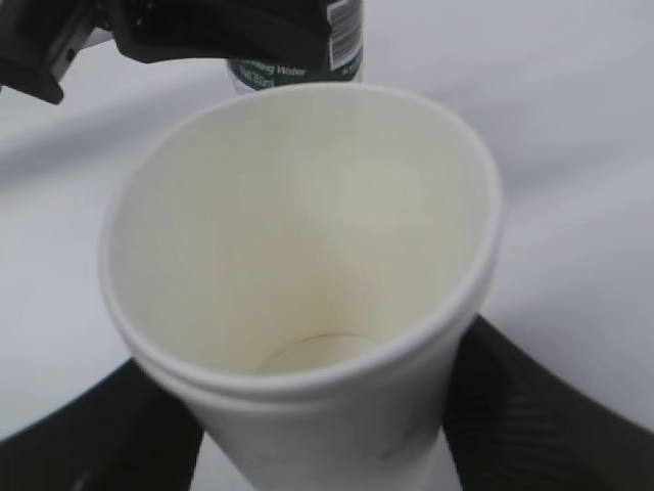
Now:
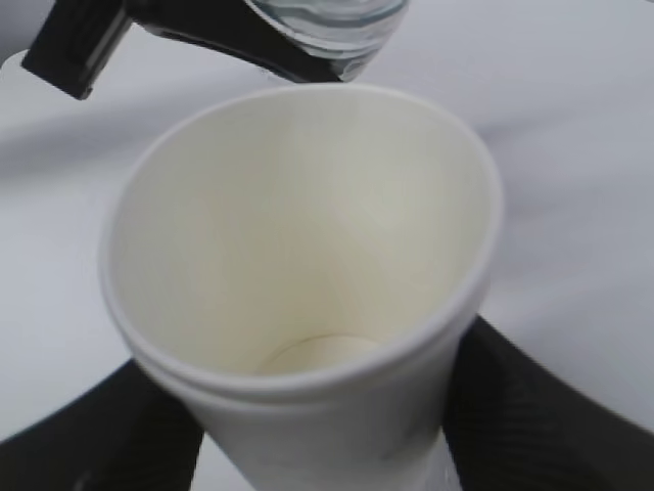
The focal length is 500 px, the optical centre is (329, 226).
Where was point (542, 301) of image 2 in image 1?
[543, 224]
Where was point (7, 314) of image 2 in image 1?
[35, 295]
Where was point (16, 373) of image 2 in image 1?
[49, 343]
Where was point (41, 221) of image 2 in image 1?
[58, 213]
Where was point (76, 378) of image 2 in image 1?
[107, 340]
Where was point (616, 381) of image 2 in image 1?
[620, 282]
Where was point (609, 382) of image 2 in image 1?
[613, 283]
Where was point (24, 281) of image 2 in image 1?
[47, 265]
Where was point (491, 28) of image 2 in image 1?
[471, 0]
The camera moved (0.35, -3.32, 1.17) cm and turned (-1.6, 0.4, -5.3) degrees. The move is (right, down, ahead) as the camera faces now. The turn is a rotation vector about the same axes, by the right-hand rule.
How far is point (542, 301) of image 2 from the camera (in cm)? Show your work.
In image 1: (543, 224)
Lens distortion: small
Corrected for the turn = (543, 224) rotated by (1.6, -0.4, 5.3) degrees = (539, 230)
Disparity in y = 230 - 301 = -71 px
Pixels from centre = 230 - 226 = 4 px
Depth = (focal length * move down - pixels from centre * move ahead) / disparity = (500 * (-3.32) - 4 * 1.17) / (-71) = (-1660 - 4.68) / (-71) = -1664.68 / (-71) = 23.4 cm
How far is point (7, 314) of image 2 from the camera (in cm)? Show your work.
In image 1: (35, 295)
Lens distortion: small
Corrected for the turn = (35, 295) rotated by (1.6, -0.4, 5.3) degrees = (27, 253)
Disparity in y = 253 - 314 = -61 px
Pixels from centre = 253 - 226 = 27 px
Depth = (focal length * move down - pixels from centre * move ahead) / disparity = (500 * (-3.32) - 27 * 1.17) / (-61) = (-1660 - 31.59) / (-61) = -1691.59 / (-61) = 27.7 cm
